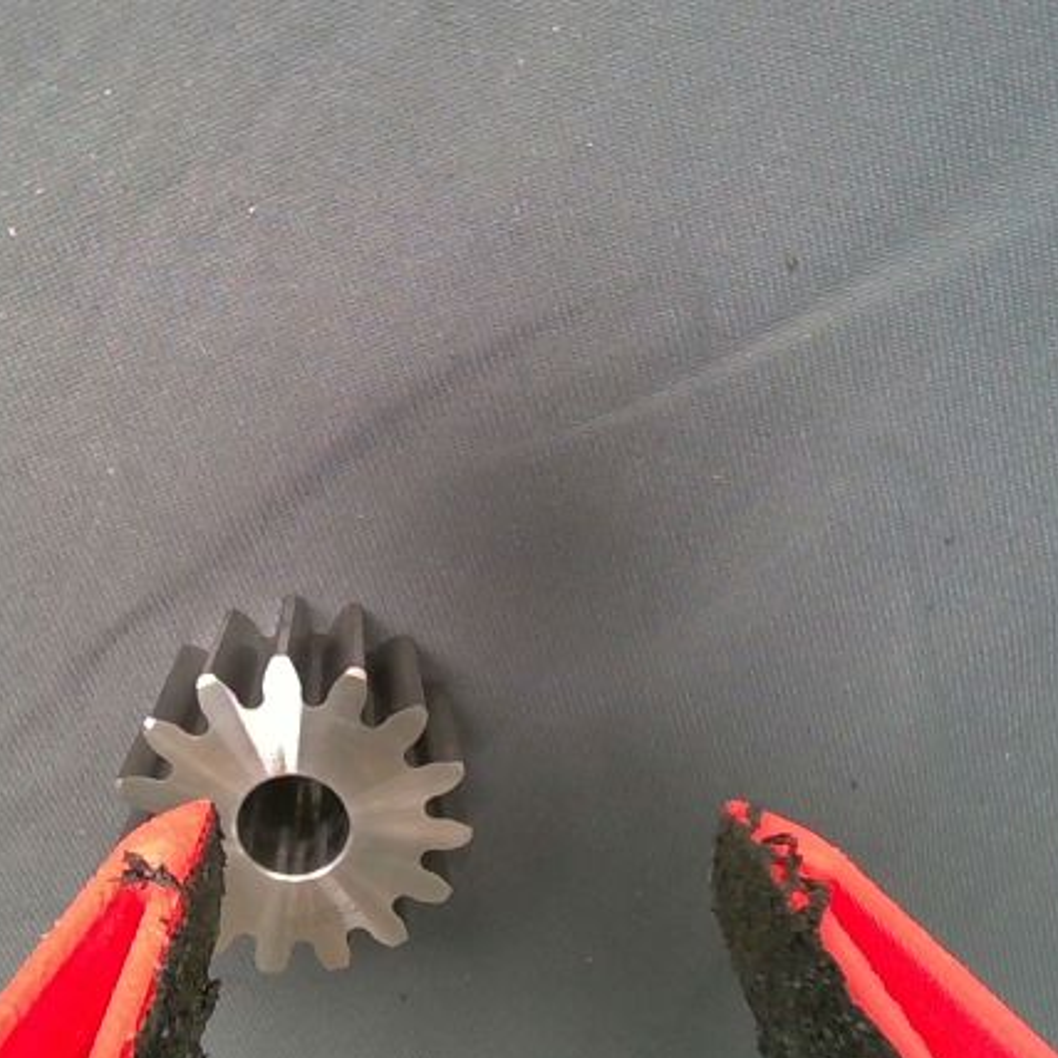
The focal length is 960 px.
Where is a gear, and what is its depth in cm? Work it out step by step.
Position in the image: (301, 729)
Edges: (218, 645), (406, 928)
Span in pixels = sqrt((406 - 218)^2 + (928 - 645)^2) = 340 px
Actual span ≈ 4.9 cm
Distance from the camera = focal length * actual span / span in pixels = 960 * 4.9 / 340 = 13.8 cm
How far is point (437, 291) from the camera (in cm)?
13.9
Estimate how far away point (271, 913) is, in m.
0.14
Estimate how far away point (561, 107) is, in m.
0.13
